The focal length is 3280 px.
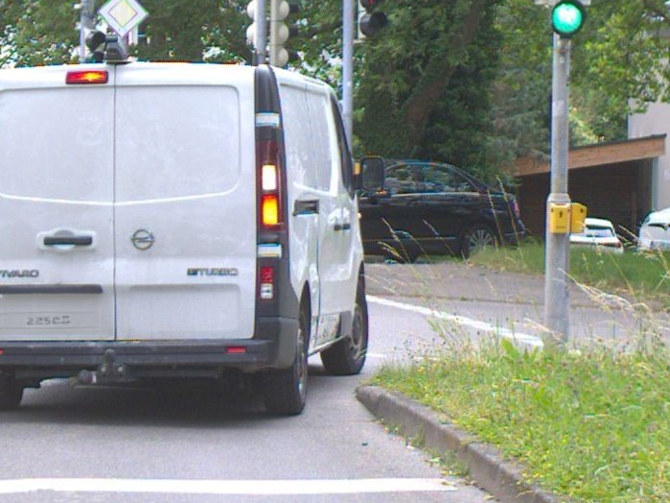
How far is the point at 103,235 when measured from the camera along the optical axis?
1730 centimetres

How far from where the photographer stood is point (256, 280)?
1722 cm

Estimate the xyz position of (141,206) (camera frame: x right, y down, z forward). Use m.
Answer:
(-1.02, -0.23, 17.33)

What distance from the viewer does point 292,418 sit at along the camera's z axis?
58.9 feet

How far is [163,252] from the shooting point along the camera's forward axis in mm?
17275

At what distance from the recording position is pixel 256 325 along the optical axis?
56.6ft

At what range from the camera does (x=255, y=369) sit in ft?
56.4

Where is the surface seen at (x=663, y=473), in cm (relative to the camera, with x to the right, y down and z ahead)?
(129, 87, 1306)

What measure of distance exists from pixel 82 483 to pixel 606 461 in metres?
2.72

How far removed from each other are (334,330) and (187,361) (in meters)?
1.69

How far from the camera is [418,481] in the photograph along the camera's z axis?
49.8ft

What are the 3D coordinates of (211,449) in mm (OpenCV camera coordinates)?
(-624, 995, 16602)

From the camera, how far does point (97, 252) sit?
1726 centimetres

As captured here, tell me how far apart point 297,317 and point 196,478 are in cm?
205

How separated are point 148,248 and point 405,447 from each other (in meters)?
1.76

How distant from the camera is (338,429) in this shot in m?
17.8

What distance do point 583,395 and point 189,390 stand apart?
2.37 metres
